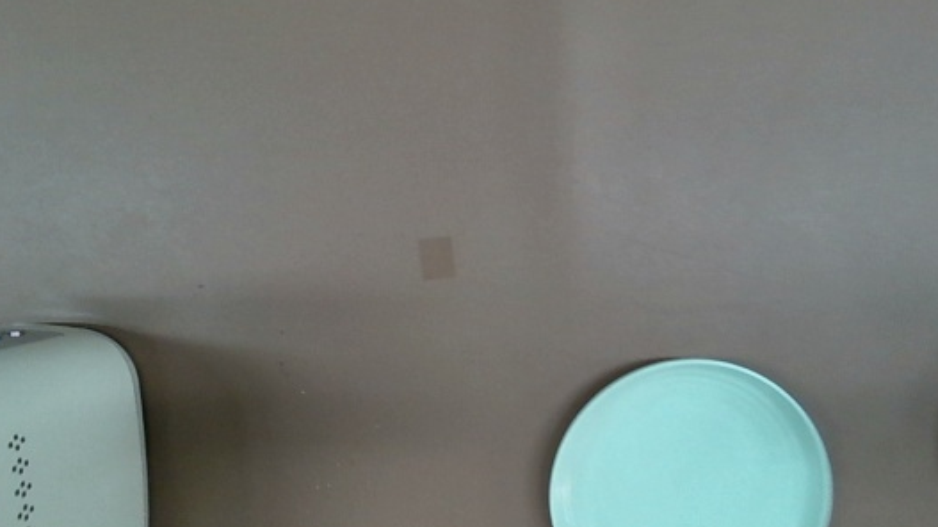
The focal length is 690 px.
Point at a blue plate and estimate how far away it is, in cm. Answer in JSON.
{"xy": [689, 458], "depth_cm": 50.1}
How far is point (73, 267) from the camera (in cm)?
50.9
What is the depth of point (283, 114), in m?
0.49
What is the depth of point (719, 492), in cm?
50.3
